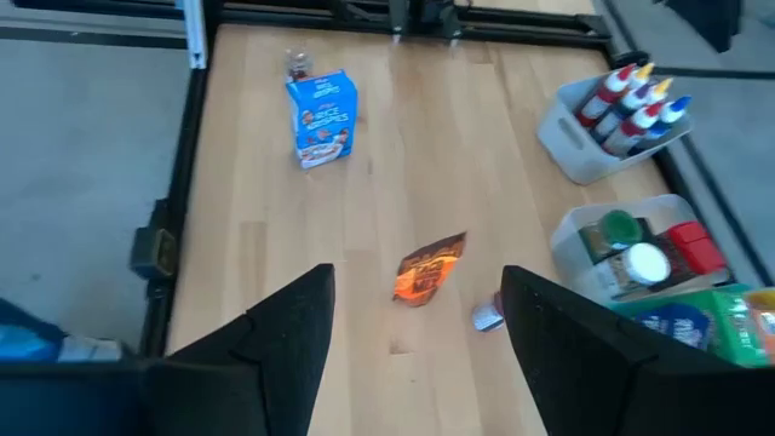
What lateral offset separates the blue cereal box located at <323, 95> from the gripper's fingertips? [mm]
82 mm left to line up with the blue cereal box located at <323, 95>.
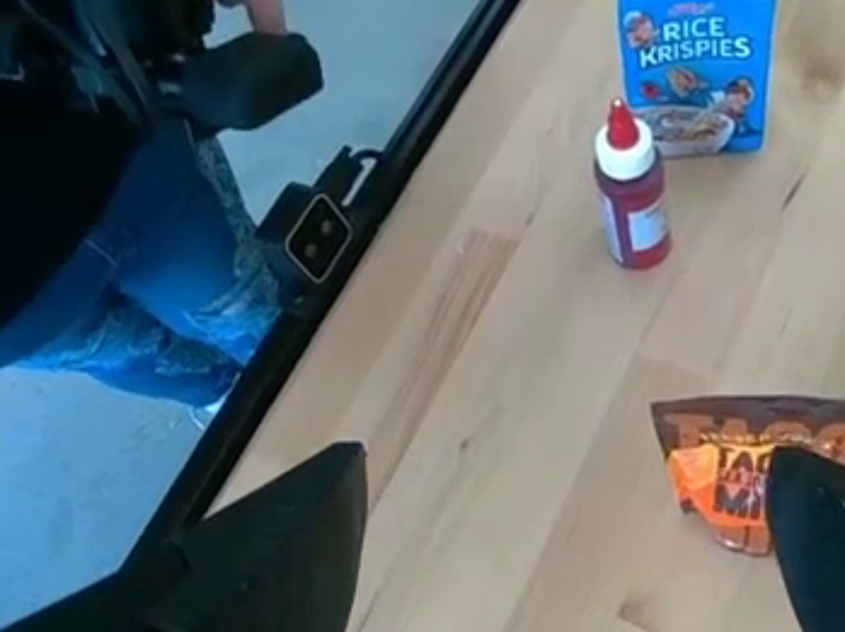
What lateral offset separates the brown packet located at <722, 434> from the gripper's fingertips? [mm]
74 mm right to line up with the brown packet located at <722, 434>.
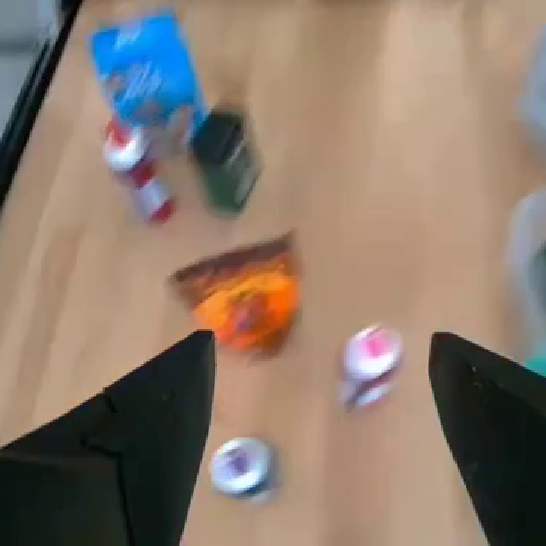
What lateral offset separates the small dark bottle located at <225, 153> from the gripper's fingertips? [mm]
56 mm left to line up with the small dark bottle located at <225, 153>.
